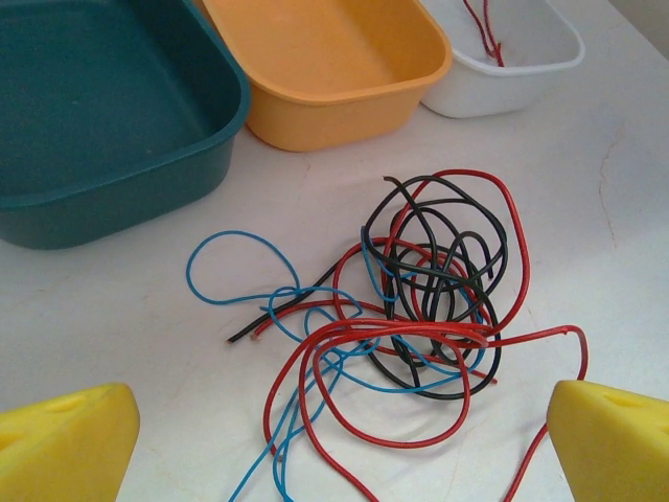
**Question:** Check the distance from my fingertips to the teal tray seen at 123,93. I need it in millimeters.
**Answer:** 287 mm away.

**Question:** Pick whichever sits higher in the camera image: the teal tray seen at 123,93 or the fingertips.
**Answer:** In the camera image, the teal tray seen at 123,93 appears higher than the fingertips.

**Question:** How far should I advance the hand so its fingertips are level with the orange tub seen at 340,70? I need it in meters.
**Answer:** The orange tub seen at 340,70 is 0.320 m ahead.

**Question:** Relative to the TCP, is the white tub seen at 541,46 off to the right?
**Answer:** Yes

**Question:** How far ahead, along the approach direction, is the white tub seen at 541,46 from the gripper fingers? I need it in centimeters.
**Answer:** 37.9 cm in the pointing direction.

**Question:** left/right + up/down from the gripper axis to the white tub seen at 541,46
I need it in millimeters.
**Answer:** Shift 199 mm right and 79 mm up.

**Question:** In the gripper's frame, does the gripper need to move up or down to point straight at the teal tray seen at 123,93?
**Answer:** Go up.

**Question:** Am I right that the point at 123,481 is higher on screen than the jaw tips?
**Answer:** No.

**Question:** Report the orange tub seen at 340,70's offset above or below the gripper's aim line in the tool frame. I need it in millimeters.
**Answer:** It's 59 mm up.

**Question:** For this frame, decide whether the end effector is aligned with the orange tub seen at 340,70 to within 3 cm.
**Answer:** No

